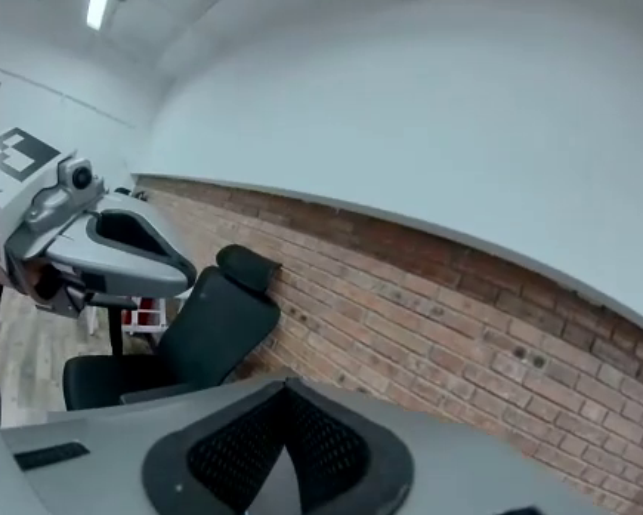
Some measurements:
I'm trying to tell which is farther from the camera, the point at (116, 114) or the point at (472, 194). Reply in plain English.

Looks like the point at (116, 114).

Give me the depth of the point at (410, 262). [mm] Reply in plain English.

It's about 751 millimeters away.

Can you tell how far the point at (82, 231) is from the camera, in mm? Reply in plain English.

Around 102 millimeters.

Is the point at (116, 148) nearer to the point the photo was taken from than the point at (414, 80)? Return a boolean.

False

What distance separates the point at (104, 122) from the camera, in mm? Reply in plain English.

2081 millimeters from the camera.

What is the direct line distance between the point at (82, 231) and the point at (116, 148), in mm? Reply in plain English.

Looks like 3988 millimeters.

